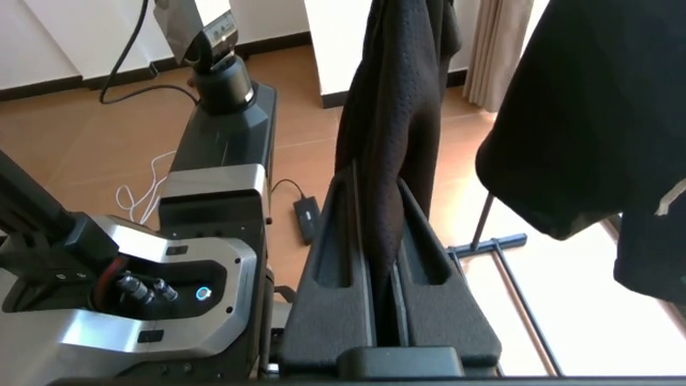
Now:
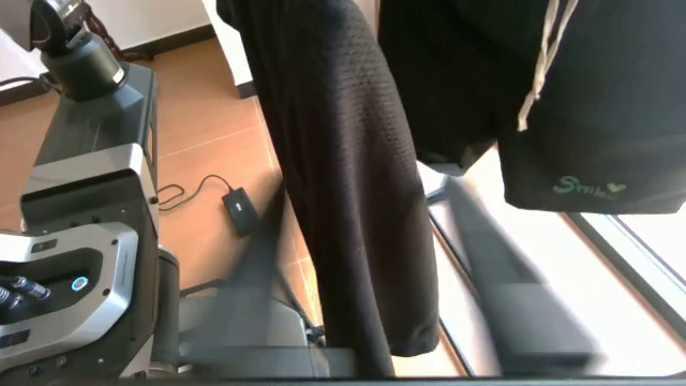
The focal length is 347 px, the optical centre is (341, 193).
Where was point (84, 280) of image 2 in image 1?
[207, 291]
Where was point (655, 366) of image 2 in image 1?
out of view
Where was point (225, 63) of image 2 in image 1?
[315, 72]
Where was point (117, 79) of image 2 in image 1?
[248, 99]
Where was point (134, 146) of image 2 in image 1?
[258, 167]
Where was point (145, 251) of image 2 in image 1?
[260, 273]
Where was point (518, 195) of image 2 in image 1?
[634, 279]
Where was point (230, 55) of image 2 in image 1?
[322, 65]
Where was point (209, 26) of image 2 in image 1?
[307, 33]
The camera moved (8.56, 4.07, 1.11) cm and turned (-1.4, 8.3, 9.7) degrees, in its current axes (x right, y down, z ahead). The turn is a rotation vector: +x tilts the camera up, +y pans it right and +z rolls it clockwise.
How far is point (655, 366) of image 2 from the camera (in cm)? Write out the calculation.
In image 1: out of view, so can't triangulate
Depth by eye ≈ 89.1 cm
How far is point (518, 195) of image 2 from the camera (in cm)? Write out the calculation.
In image 1: (634, 279)
Lens distortion: small
With the camera's turn undone = (634, 279) rotated by (1.4, -8.3, -9.7) degrees = (564, 221)
Disparity in x = 564 - 518 = 46 px
Pixels from centre = 564 - 341 = 223 px
Depth = (focal length · move right - pixels from centre · move ahead) / disparity = (347 · 8.56 - 223 · 1.11) / 46 = (2970.32 - 247.53) / 46 = 2722.79 / 46 = 59.2 cm
